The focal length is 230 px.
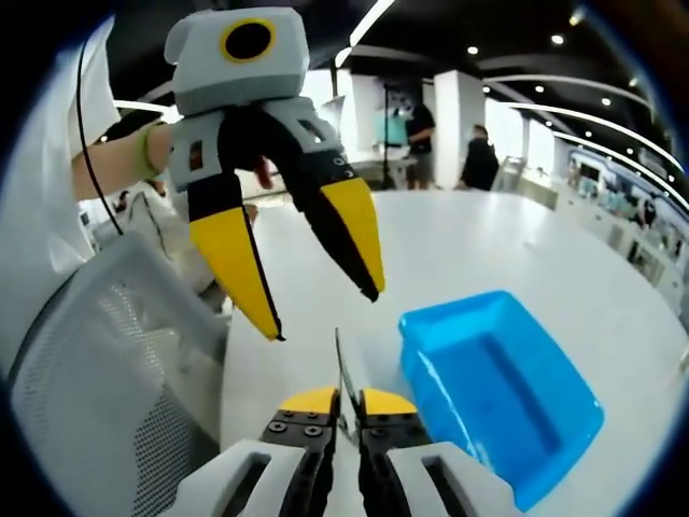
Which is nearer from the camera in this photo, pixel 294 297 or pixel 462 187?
pixel 294 297

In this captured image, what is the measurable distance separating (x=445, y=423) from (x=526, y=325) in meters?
0.120

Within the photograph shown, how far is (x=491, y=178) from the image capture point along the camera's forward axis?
54.25 inches

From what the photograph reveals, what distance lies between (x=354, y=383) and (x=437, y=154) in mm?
4307

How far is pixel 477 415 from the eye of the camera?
0.140 m

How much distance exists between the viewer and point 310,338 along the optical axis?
22.9 centimetres

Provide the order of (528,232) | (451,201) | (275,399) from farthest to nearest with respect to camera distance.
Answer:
1. (451,201)
2. (528,232)
3. (275,399)

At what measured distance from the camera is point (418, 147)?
6.713 feet

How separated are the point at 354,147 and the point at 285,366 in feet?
13.884

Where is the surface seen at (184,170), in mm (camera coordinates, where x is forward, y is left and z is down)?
(71, 68, -44)

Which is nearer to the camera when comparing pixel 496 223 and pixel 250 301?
pixel 250 301

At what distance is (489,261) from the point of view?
34.4cm

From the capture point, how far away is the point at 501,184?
1.301 m

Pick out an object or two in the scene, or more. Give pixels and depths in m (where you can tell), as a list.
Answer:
- shallow blue plastic container (506, 389): 0.152 m
- thin metal tweezers (341, 372)

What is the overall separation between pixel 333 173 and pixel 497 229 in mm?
533

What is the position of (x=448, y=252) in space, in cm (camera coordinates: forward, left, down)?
(37.1, -17.7, -4.1)

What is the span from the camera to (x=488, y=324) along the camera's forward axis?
0.670 ft

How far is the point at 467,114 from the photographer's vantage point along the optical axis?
2621 mm
